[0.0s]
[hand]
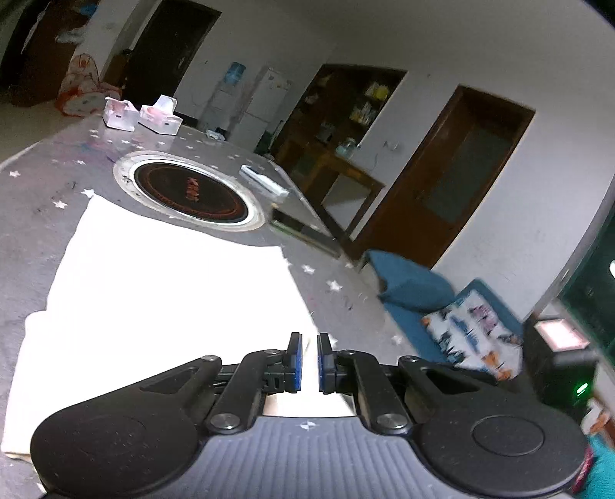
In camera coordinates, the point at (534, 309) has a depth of 1.39 m.
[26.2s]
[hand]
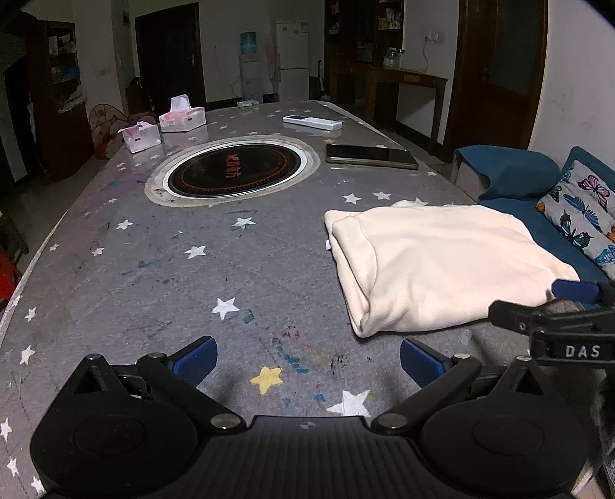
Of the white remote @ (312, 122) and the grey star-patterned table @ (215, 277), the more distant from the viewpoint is the white remote.
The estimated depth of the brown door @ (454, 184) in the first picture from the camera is 2.16 m.
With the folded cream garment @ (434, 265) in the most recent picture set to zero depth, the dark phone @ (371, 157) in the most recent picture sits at 0.23 m.
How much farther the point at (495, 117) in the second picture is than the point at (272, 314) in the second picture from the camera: 1.41 m.
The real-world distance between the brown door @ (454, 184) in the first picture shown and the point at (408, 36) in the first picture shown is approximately 2.32 m.
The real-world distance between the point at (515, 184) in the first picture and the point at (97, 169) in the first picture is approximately 2.20 m.
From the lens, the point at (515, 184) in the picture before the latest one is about 1.55 m away.
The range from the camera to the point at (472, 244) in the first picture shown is 1.77 m.
